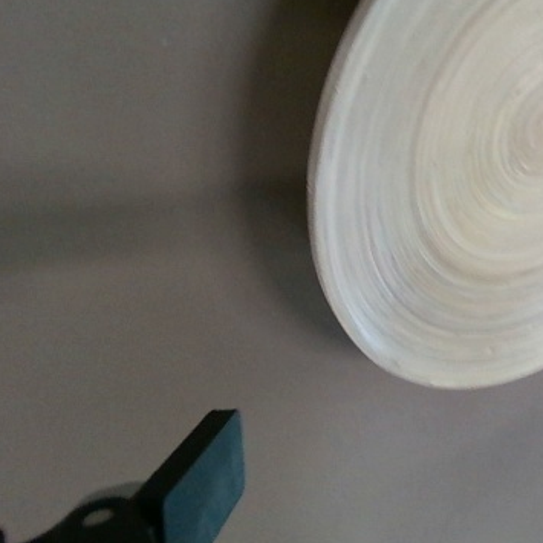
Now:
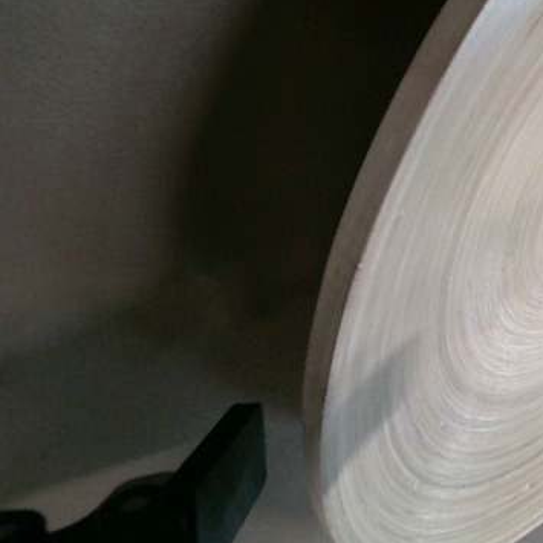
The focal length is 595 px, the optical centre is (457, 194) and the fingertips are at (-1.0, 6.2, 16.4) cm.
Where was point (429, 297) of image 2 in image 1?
[399, 157]
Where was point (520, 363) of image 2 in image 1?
[485, 249]
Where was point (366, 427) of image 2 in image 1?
[351, 228]
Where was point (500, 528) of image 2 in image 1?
[462, 370]
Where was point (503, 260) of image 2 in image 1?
[464, 155]
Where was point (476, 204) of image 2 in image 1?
[434, 102]
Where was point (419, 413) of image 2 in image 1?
[395, 246]
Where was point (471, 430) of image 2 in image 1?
[439, 283]
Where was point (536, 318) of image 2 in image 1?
[497, 215]
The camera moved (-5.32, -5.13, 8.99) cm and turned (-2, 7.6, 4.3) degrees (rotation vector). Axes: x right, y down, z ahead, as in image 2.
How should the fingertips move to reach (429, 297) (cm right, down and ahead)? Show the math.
Match in image 1: (399, 157)
Lens distortion: small
Corrected for the turn = (399, 157) rotated by (2, -7.6, -4.3) degrees = (314, 143)
Shift in y = 143 - 297 = -154 px
Pixels from centre = 143 - 194 = -51 px
Depth = (focal length * move down - pixels from centre * move ahead) / shift = (595 * (-5.13) - (-51) * 8.99) / (-154) = (-3052.35 - (-458.49)) / (-154) = -2593.86 / (-154) = 16.8 cm
Right of the camera = (x - centre x) * depth / focal length = (429 - 457) * 16.8 / 595 = -0.8 cm
Down from the camera = (y - centre y) * depth / focal length = (297 - 194) * 16.8 / 595 = 2.9 cm
From the fingertips = (right, down, depth) - fingertips = (-0.8, 2.9, 16.8) - (-1.0, 6.2, 16.4) = (0.2, -3.3, 0.4) cm
Would the fingertips close on that exact spot? no
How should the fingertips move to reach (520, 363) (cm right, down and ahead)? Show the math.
Match in image 1: (485, 249)
Lens distortion: small
Corrected for the turn = (485, 249) rotated by (2, -7.6, -4.3) degrees = (409, 229)
Shift in y = 229 - 363 = -134 px
Pixels from centre = 229 - 194 = 35 px
Depth = (focal length * move down - pixels from centre * move ahead) / shift = (595 * (-5.13) - 35 * 8.99) / (-134) = (-3052.35 - 314.65) / (-134) = -3367 / (-134) = 25.1 cm
Right of the camera = (x - centre x) * depth / focal length = (520 - 457) * 25.1 / 595 = 2.7 cm
Down from the camera = (y - centre y) * depth / focal length = (363 - 194) * 25.1 / 595 = 7.1 cm
From the fingertips = (right, down, depth) - fingertips = (2.7, 7.1, 25.1) - (-1.0, 6.2, 16.4) = (3.7, 0.9, 8.7) cm
Would the fingertips close on that exact spot? no
